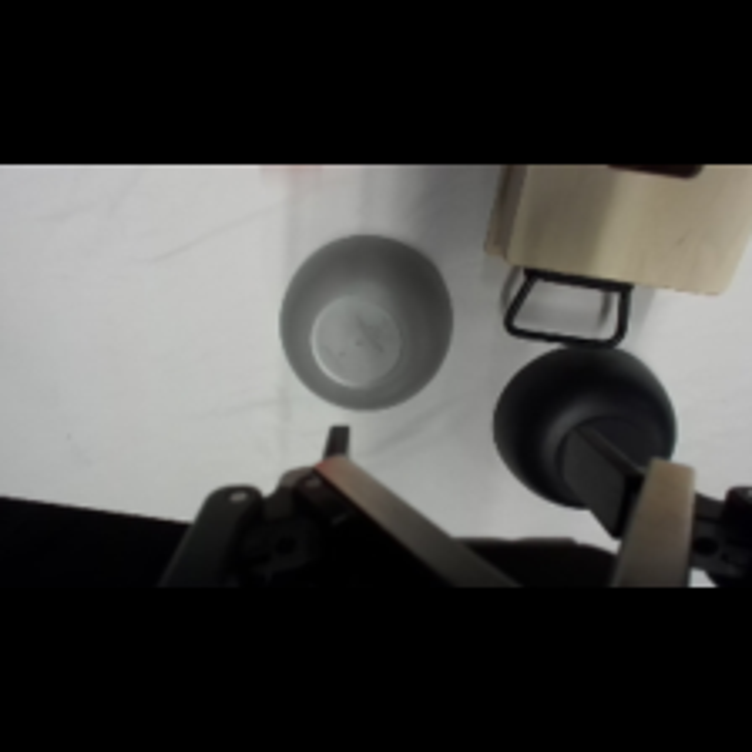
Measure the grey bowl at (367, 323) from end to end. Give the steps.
True span ≈ 16.0 cm
Edges: (367, 236), (367, 407)
Span in pixels = 407 - 236 = 171 px
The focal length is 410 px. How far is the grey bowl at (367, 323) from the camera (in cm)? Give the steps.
Depth = focal length · true span / span in pixels = 410 · 16.0 / 171 = 38.4 cm
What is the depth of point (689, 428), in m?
0.434
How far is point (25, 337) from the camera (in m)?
0.450
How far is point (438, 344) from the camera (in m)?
0.383
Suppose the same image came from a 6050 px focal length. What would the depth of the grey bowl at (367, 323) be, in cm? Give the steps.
Depth = focal length · true span / span in pixels = 6050 · 16.0 / 171 = 566.1 cm
